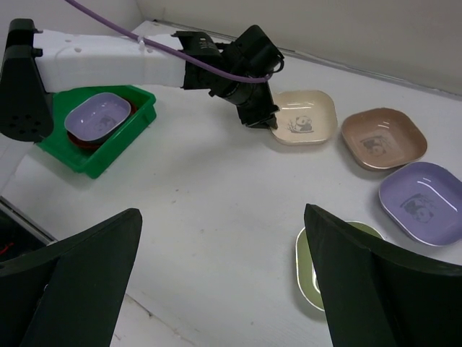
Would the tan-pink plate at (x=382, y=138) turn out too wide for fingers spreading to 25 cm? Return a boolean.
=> false
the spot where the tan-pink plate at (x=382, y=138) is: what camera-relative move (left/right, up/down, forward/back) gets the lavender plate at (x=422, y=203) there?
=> left by 2.7 cm, then up by 12.8 cm, then forward by 8.5 cm
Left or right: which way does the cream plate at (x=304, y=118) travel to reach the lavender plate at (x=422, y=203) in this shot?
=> right
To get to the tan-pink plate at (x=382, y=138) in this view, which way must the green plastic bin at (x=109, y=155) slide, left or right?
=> right
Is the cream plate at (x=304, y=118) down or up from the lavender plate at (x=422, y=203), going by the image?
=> up
